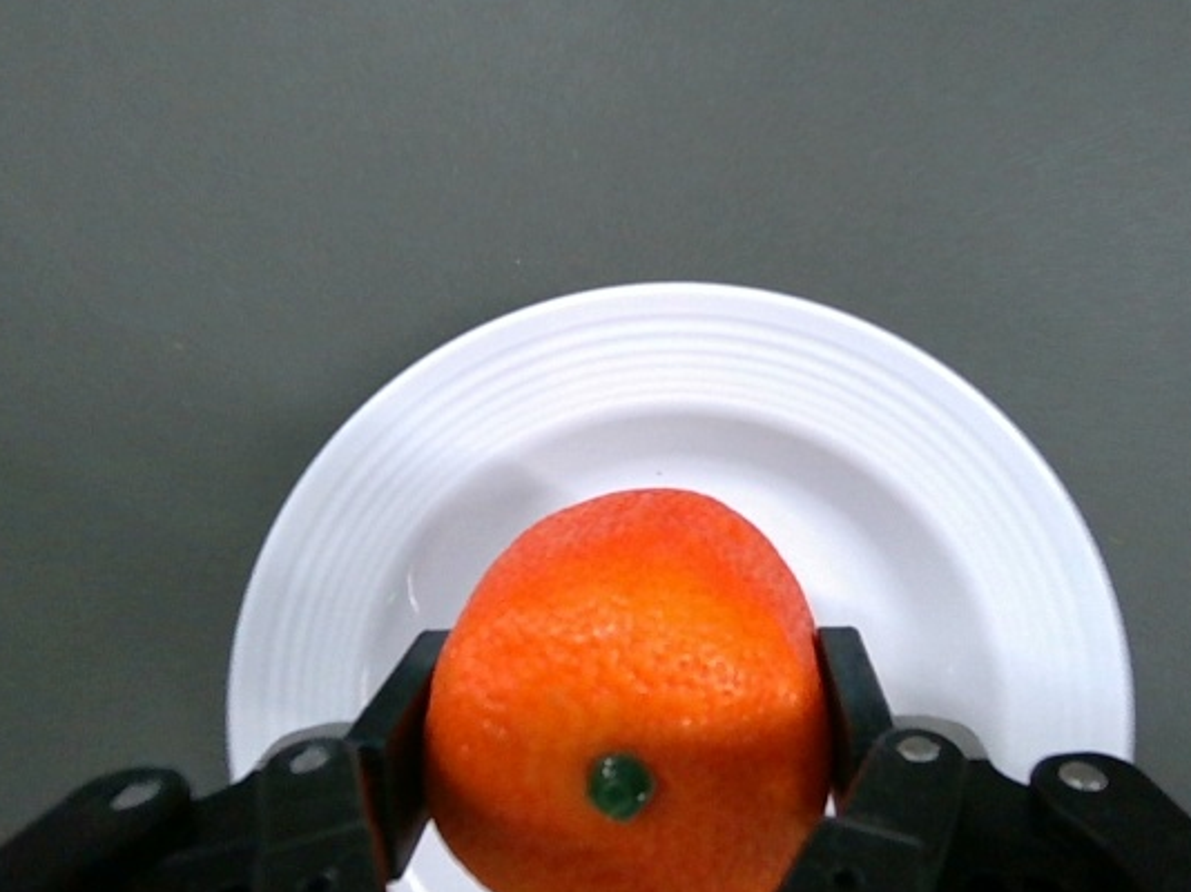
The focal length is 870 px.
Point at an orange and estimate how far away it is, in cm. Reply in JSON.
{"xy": [627, 719], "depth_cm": 11.9}
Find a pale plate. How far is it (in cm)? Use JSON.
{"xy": [928, 534], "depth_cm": 22.6}
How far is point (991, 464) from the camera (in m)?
0.218
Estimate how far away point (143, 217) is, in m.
0.239
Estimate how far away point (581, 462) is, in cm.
22.7
